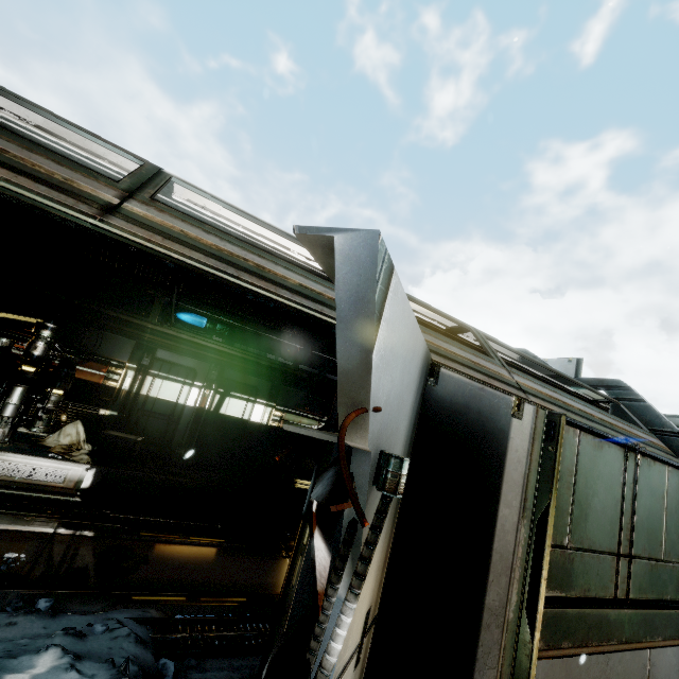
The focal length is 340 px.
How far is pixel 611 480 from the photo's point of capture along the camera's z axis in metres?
3.19

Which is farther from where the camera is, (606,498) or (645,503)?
(645,503)

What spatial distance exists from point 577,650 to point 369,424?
10.6 ft

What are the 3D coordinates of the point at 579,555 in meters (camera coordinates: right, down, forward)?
(2.03, 1.82, 2.87)

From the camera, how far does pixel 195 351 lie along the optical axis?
8469 millimetres

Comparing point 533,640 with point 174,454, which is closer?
point 533,640

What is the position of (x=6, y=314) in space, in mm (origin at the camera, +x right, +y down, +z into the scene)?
(-7015, -526, 7160)

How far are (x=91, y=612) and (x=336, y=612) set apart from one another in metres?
3.68

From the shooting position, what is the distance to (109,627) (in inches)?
129

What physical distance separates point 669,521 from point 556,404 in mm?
1801

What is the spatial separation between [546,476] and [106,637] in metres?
4.19

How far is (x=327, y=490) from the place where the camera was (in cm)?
128

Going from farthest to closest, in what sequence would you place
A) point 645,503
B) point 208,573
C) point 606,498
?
point 208,573
point 645,503
point 606,498

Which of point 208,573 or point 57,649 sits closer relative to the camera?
point 57,649

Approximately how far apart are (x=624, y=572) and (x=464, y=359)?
2.50 m

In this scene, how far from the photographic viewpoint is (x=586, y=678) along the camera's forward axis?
278cm

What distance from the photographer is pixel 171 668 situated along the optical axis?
308 centimetres

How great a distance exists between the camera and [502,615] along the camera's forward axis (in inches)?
102

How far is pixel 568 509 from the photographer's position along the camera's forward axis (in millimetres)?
2838

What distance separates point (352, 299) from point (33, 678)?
320 centimetres

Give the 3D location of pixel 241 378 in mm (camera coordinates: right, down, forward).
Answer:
(-2854, 1126, 9875)

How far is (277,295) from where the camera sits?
2.13 m

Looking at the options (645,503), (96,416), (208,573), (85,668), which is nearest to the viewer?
(85,668)
